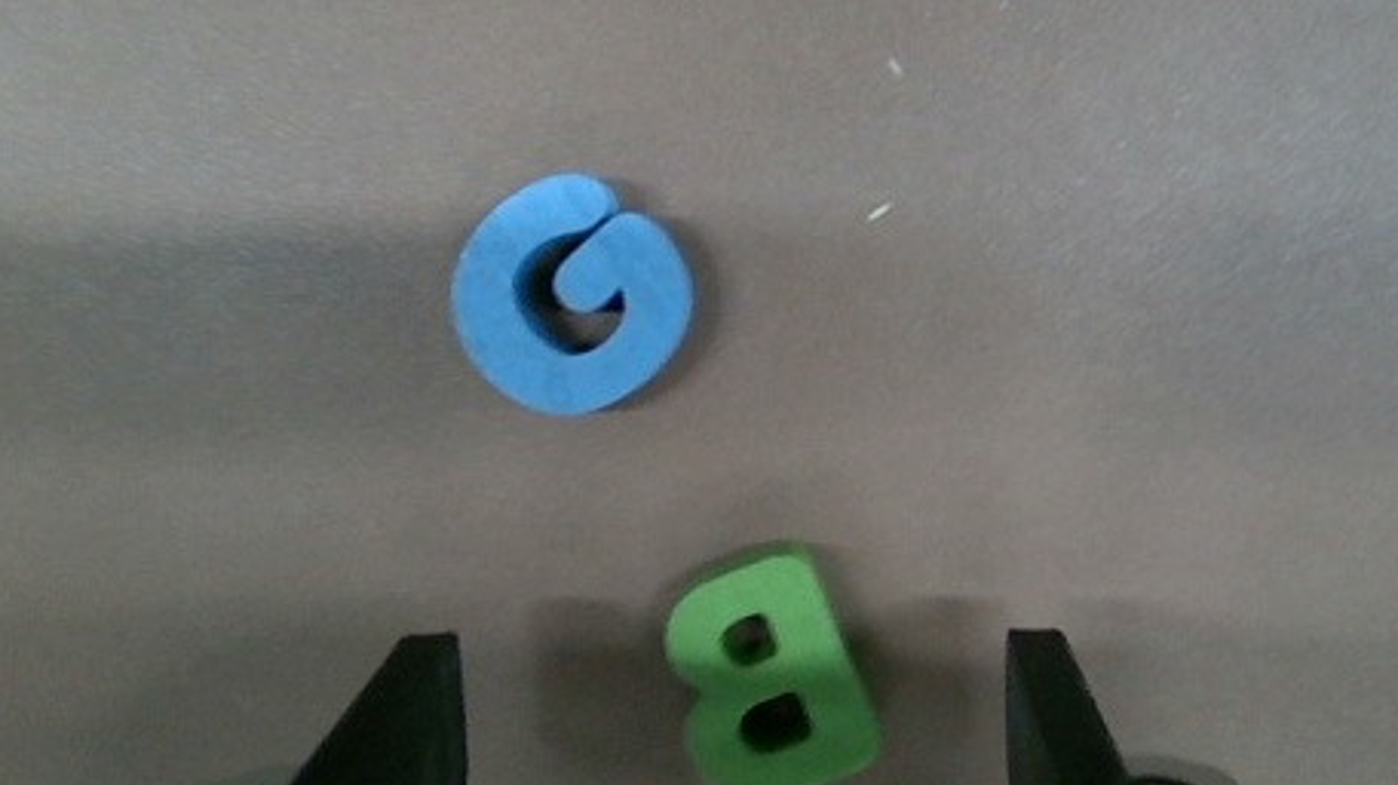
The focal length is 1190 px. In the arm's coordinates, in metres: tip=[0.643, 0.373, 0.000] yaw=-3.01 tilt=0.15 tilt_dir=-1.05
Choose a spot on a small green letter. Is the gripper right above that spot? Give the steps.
Small green letter: at (780, 725)
Where the gripper would land: (732, 672)
Error right in the picture ≈ 0.007 m
Error up in the picture ≈ -0.008 m
Picture right, in the arm's axes = (cos(yaw), sin(yaw)) = (cos(-3.01), sin(-3.01)) = (-0.991, -0.131)
Picture up, in the arm's axes = (-sin(yaw), cos(yaw)) = (0.131, -0.991)
Move = error right × picture right + error up × picture up = 0.007 × (-0.991, -0.131) + (-0.008) × (0.131, -0.991) = (-0.008, 0.007) m
Target = tip + move = (0.643, 0.373) + (-0.008, 0.007) = (0.635, 0.380) m
Length of the move = √((-0.008)² + 0.007²) = 0.011 m
Lined up (within 0.02 m)? 0.011 < 0.02, so yes
